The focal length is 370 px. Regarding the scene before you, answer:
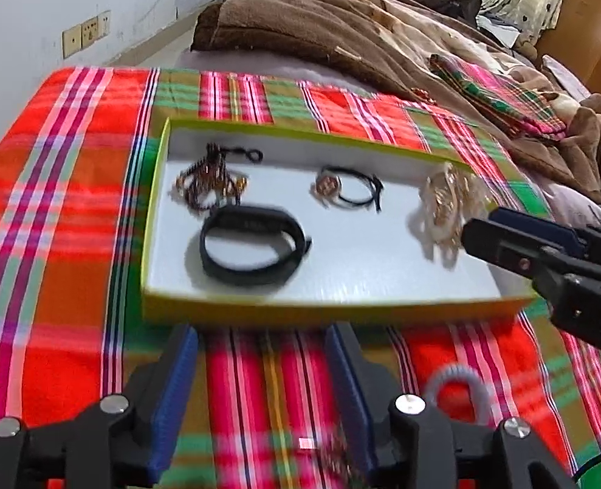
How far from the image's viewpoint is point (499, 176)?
414mm

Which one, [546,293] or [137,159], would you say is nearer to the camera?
[546,293]

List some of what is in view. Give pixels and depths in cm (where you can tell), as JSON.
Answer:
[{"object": "plaid cloth", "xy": [22, 305], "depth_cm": 15.9}, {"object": "round pendant", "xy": [327, 186], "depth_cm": 27.6}, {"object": "pale spiral hair tie", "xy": [457, 374]}, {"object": "black band", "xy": [253, 244]}, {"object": "brown beaded bracelet", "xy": [211, 183]}, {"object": "brown blanket", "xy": [357, 25]}]

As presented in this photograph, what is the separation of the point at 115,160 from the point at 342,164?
0.595 feet

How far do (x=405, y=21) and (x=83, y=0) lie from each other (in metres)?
0.968

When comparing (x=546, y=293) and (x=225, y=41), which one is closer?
(x=546, y=293)

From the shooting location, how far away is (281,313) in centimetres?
18.5

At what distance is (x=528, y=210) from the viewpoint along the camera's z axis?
380 millimetres

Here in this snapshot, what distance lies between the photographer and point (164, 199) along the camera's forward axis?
9.36 inches

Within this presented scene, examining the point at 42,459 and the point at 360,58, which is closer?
the point at 42,459

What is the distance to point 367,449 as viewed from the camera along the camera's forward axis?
7.2cm

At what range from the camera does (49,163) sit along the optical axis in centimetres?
22.5

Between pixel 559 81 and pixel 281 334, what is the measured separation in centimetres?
206.3

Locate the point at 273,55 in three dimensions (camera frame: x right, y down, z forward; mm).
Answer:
(-32, -255, 460)

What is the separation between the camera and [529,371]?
0.770ft

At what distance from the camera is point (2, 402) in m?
0.125

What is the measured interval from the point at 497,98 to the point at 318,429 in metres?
0.788

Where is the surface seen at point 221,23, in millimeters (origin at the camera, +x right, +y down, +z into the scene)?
(-105, -314, 455)
